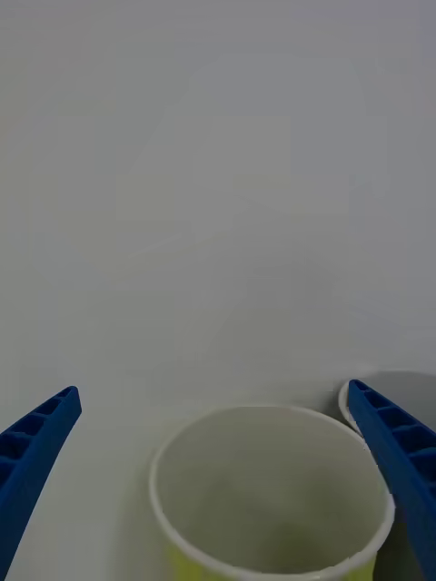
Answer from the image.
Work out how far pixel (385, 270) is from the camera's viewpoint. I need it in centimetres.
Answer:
45.6 centimeters or so.
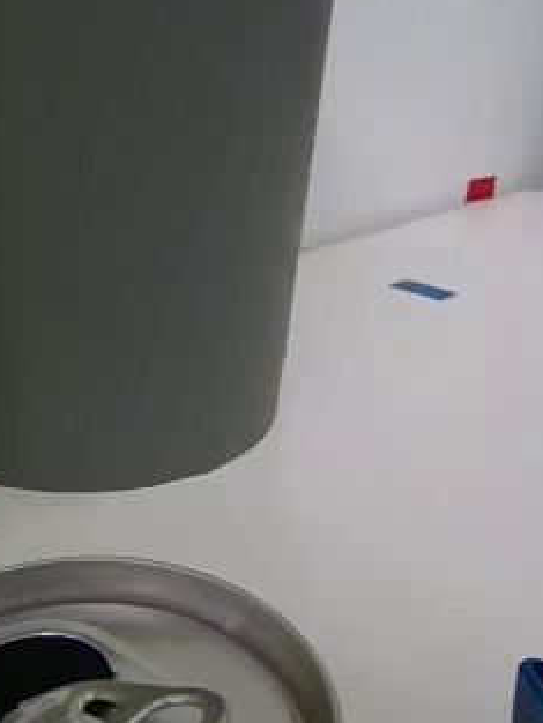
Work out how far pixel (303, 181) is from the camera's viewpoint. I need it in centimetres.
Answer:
34.2 centimeters or so.
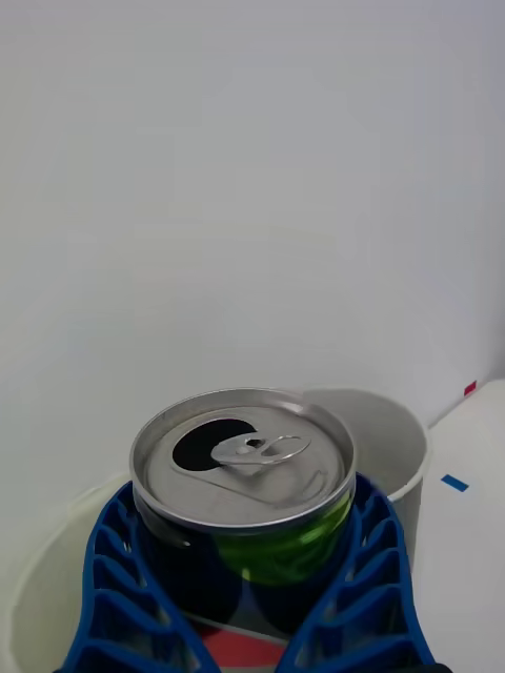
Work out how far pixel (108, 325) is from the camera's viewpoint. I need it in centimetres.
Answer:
38.7 centimeters or so.
